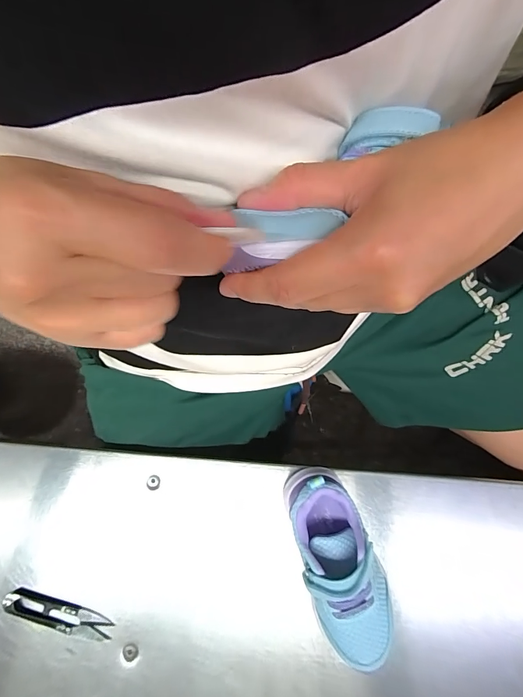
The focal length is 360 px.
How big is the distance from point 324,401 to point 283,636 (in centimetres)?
79.2

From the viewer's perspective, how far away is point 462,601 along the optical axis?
0.349 metres

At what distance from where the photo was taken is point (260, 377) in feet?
0.958

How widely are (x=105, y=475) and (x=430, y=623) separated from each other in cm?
35.4

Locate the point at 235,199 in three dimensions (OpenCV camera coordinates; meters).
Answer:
(-0.013, -0.072, 0.176)

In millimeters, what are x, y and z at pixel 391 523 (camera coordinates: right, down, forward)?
(130, 175, 361)

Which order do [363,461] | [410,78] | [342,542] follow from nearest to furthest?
1. [410,78]
2. [342,542]
3. [363,461]

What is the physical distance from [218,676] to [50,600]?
0.171 meters

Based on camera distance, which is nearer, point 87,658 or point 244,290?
point 244,290

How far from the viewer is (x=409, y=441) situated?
0.992m

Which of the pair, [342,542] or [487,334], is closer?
[342,542]

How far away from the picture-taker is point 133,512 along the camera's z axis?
1.207 feet

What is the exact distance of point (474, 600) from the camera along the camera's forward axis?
1.138 feet

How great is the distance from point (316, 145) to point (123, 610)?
41.7 cm

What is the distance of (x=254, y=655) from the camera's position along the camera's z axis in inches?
13.18

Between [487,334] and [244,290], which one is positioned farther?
[487,334]

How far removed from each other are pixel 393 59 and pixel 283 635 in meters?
0.437

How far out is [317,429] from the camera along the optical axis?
1.075m

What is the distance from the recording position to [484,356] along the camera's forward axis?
345 mm

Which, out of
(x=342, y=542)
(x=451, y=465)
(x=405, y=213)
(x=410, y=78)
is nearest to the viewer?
(x=405, y=213)

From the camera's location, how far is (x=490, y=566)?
1.148ft

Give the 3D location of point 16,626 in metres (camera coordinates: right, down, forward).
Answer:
(-0.229, 0.260, 0.338)

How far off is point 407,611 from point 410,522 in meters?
0.087
